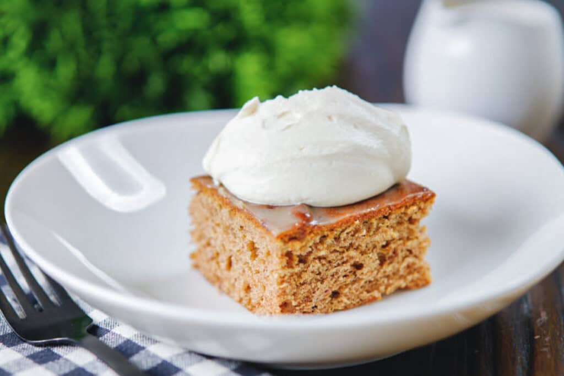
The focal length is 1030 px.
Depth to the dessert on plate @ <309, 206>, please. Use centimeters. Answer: 35cm
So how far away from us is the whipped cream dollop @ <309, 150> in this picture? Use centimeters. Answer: 35cm
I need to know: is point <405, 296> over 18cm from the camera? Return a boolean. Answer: True
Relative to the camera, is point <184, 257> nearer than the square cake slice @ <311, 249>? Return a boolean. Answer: False
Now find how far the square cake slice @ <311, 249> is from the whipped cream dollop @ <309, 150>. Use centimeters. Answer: 3cm
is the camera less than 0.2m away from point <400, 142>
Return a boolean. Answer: False
